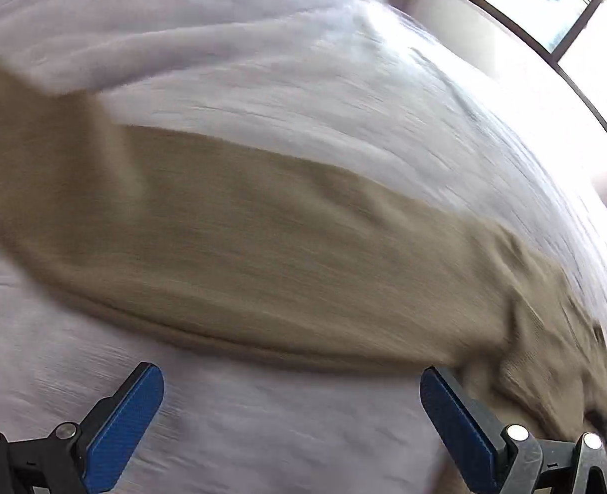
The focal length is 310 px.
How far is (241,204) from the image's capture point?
0.480ft

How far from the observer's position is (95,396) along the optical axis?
7.8cm

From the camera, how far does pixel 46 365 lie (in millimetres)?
74

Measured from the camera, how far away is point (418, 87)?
42.0 cm

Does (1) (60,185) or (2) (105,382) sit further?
(1) (60,185)

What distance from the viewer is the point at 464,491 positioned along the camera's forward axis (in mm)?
103

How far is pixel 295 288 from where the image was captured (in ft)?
0.43

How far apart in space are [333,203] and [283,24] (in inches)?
12.33

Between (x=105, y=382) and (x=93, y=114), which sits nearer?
(x=105, y=382)

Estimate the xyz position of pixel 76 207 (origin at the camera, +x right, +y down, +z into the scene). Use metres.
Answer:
(-0.101, -0.020, 0.111)

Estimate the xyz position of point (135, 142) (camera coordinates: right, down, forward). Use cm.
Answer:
(-9.0, -5.9, 14.3)

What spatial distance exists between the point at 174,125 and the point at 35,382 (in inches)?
5.94

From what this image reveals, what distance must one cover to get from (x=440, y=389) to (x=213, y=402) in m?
0.08

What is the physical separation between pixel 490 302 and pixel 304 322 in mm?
138

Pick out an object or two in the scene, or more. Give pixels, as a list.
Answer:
- window [587, 25]

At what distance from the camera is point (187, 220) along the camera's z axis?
0.13 meters

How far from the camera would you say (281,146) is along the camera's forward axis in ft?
0.61

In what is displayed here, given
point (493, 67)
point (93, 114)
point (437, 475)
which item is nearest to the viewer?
point (437, 475)
